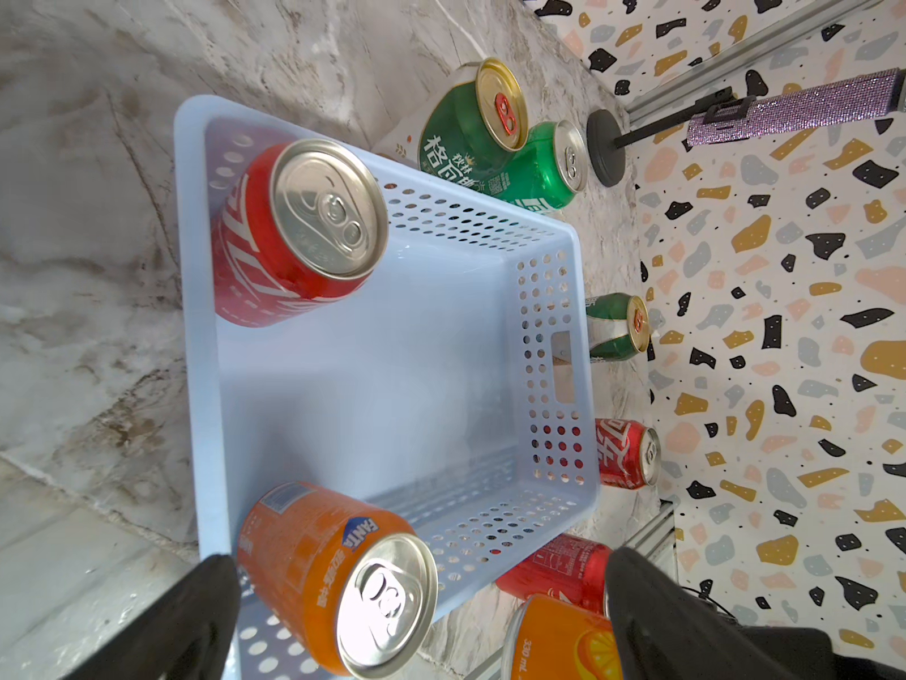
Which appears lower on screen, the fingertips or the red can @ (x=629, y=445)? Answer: the fingertips
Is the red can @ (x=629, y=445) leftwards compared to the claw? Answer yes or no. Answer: no
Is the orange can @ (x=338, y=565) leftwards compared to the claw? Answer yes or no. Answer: yes
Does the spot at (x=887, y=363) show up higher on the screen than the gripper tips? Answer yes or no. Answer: yes
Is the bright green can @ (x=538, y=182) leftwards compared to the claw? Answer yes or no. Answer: no
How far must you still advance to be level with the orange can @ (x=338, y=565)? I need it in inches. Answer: 1.6 in
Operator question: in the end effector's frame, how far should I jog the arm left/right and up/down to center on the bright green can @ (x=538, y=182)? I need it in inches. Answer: right 3.7 in / up 2.6 in
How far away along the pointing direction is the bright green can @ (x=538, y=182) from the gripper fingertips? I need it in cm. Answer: 26.4 cm
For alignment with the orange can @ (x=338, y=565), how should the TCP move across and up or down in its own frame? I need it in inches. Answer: left 1.3 in / down 2.2 in
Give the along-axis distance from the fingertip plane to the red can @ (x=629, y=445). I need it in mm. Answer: 231 mm
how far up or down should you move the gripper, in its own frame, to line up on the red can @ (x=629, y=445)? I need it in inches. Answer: down 6.0 in
